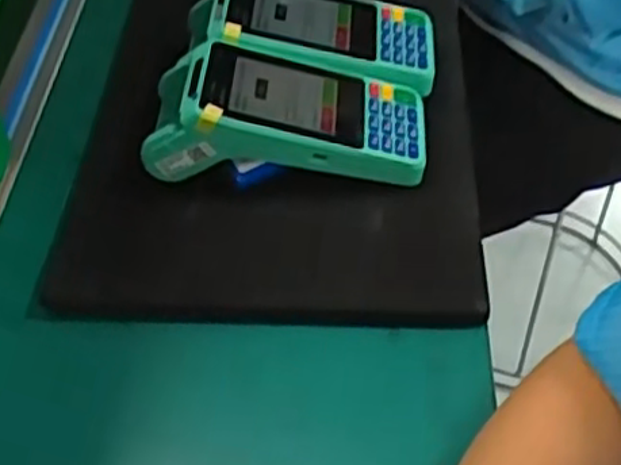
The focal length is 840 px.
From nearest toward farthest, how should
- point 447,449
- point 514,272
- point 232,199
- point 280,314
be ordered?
point 447,449 → point 280,314 → point 232,199 → point 514,272

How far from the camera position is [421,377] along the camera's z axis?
0.44 metres

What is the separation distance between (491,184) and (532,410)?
0.54 metres

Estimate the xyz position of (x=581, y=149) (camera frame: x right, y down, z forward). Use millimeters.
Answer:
(272, -84, 863)

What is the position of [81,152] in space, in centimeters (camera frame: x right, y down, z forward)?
(-15.3, -5.4, 55.4)

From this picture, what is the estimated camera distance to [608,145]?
34.08 inches

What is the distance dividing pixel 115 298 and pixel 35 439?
90 millimetres

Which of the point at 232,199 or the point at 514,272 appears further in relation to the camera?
the point at 514,272

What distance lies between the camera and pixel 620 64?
0.76m

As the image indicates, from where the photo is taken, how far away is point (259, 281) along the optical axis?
0.47 metres

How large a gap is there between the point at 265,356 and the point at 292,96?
0.592 ft

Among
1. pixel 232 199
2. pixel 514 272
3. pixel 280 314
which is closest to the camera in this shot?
pixel 280 314

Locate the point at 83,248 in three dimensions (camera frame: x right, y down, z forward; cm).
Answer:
(-13.3, 0.9, 48.6)

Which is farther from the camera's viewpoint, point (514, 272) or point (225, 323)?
point (514, 272)

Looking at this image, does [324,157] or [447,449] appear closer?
[447,449]

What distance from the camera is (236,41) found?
1.732 feet

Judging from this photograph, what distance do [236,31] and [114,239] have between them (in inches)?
5.94

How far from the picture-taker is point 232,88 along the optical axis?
513mm

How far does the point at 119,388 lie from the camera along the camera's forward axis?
1.443ft

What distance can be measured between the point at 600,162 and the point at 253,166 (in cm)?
49.4

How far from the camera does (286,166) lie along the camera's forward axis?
50.7 cm

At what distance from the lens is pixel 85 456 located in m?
0.41

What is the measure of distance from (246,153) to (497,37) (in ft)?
1.27
